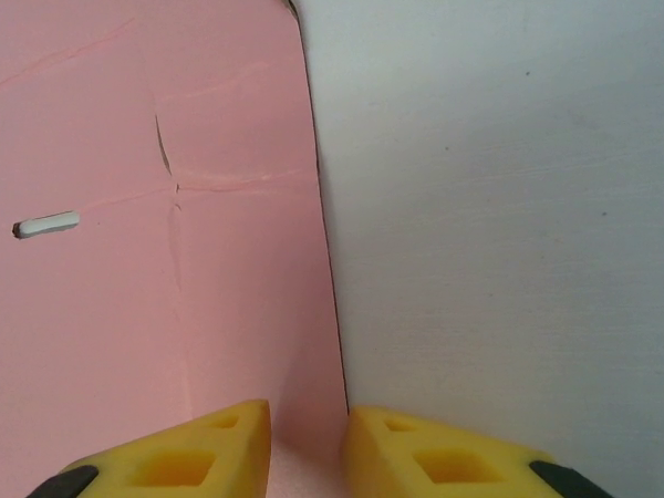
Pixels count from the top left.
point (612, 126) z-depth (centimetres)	7
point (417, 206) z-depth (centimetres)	8
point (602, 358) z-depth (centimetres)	7
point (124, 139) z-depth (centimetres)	11
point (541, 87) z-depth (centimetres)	7
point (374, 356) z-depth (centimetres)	9
